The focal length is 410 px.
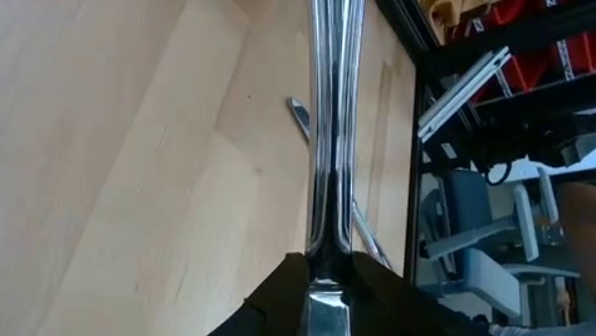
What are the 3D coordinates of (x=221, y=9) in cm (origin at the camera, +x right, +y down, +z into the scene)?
(-5.1, -10.5, 27.7)

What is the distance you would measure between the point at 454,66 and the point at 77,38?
1.617 feet

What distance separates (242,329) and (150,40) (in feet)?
0.662

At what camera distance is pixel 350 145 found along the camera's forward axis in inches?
3.85

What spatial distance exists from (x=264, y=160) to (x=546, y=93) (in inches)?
101.13

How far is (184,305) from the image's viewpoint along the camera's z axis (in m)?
0.208

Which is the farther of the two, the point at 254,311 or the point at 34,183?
the point at 34,183

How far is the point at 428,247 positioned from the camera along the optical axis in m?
1.518

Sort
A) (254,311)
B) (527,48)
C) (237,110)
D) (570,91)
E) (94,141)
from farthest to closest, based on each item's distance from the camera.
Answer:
1. (570,91)
2. (527,48)
3. (237,110)
4. (94,141)
5. (254,311)

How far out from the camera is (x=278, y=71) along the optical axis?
12.41 inches

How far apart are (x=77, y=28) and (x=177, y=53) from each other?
5.8 cm

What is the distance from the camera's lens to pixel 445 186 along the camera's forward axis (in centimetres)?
156.2

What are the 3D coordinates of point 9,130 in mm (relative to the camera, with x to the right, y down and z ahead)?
(-116, -15, 159)

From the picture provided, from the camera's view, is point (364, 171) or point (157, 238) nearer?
point (157, 238)

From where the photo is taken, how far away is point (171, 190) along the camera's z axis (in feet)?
0.708

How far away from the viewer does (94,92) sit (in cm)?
19.2

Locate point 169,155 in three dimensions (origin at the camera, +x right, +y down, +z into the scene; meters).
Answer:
(-0.070, -0.007, 0.219)

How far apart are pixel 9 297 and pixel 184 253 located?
84 mm

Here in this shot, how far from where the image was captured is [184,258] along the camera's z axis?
214mm

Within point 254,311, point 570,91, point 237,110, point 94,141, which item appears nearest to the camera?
point 254,311

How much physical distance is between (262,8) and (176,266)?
8.06 inches

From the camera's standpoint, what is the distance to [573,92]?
229.5 cm
